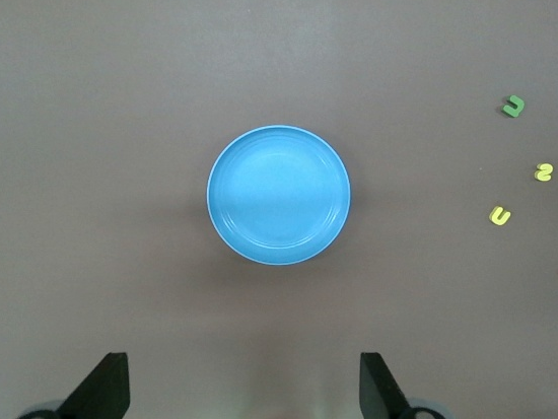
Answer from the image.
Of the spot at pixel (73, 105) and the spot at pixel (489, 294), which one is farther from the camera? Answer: Comparing how far the spot at pixel (489, 294) and the spot at pixel (73, 105) are from the camera, the farther is the spot at pixel (489, 294).
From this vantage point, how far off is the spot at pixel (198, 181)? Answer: From the viewpoint of this photo, the spot at pixel (198, 181) is 55.7cm away.
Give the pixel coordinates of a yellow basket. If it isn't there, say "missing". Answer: missing
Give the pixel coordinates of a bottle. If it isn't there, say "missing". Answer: missing
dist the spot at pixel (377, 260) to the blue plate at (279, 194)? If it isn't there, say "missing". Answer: The segment joining the spot at pixel (377, 260) and the blue plate at (279, 194) has a length of 18.0cm.
